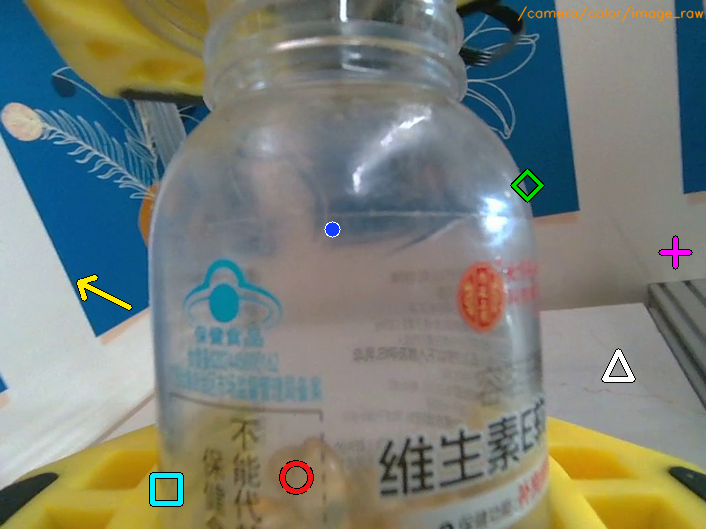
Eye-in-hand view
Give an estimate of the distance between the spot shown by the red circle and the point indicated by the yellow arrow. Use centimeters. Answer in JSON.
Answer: {"estimate_cm": 69.2}
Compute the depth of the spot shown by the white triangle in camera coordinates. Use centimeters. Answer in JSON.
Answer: {"estimate_cm": 46.8}
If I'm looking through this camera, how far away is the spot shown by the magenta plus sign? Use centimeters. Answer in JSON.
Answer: {"estimate_cm": 59.7}
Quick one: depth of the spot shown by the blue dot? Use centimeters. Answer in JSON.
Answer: {"estimate_cm": 5.1}
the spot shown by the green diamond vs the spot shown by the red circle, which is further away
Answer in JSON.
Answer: {"estimate": "spot shown by the green diamond"}
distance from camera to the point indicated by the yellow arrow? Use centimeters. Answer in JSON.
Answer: {"estimate_cm": 62.1}
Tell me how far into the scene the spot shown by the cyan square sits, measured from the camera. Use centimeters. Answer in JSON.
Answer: {"estimate_cm": 5.6}
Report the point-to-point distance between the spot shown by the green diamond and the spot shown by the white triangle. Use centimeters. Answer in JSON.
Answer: {"estimate_cm": 27.9}
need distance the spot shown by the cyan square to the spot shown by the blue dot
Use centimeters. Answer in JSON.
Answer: {"estimate_cm": 4.0}
